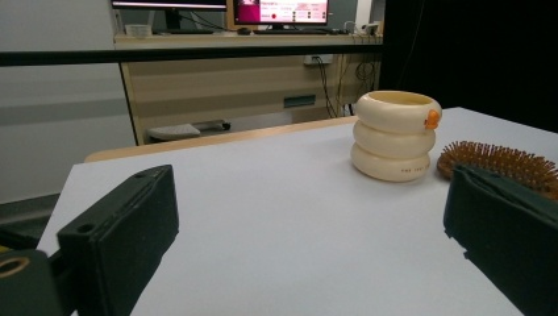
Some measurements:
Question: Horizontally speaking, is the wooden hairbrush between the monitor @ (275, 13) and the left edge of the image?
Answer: No.

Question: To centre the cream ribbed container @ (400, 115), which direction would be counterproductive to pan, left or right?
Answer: Left.

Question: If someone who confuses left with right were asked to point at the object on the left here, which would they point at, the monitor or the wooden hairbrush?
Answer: The wooden hairbrush.

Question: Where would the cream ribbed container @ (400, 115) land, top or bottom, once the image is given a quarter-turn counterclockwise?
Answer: Top.

